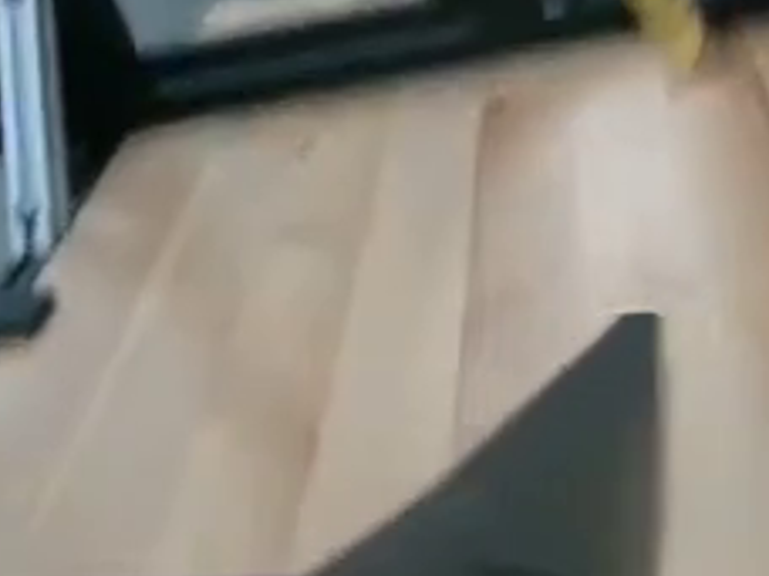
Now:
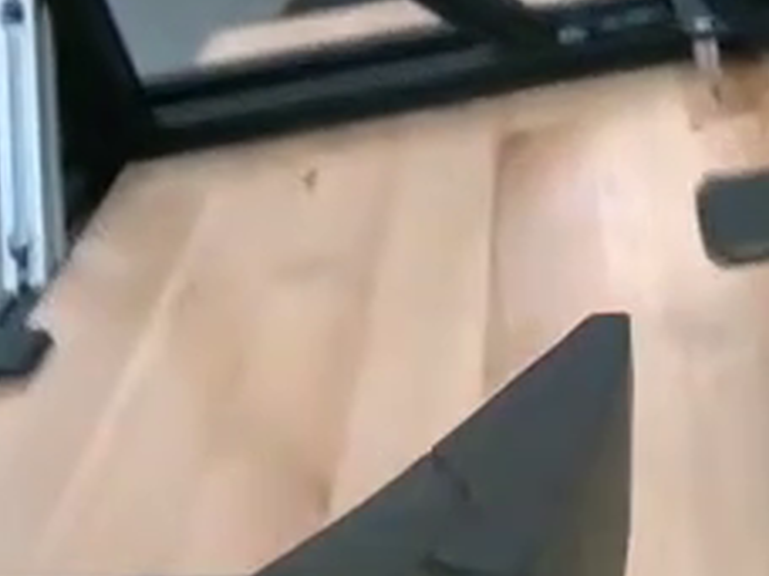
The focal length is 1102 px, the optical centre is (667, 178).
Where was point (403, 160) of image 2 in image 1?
[392, 127]
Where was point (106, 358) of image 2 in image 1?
[108, 320]
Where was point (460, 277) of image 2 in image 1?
[444, 240]
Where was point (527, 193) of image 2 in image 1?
[510, 160]
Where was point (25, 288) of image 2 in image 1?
[30, 254]
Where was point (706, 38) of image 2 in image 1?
[688, 7]
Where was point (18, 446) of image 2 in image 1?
[25, 402]
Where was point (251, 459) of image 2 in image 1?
[244, 412]
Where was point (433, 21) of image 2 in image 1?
out of view
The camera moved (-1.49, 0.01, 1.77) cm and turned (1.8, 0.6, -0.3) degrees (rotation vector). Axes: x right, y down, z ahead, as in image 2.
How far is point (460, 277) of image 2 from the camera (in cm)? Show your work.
Match in image 1: (444, 240)
Lens distortion: small
Corrected for the turn = (444, 240) rotated by (-1.8, -0.6, 0.3) degrees = (431, 274)
Parallax in x = 431 - 460 = -29 px
Pixels from centre = 431 - 667 = -236 px
Depth = (focal length × move right - pixels from centre × move ahead) / parallax = (1102 × (-1.49) - (-236) × 1.77) / (-29) = (-1641.98 - (-417.72)) / (-29) = -1224.26 / (-29) = 42.2 cm
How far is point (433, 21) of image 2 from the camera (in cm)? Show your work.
Match in image 1: out of view, so can't triangulate
Estimated depth ≈ 61.4 cm
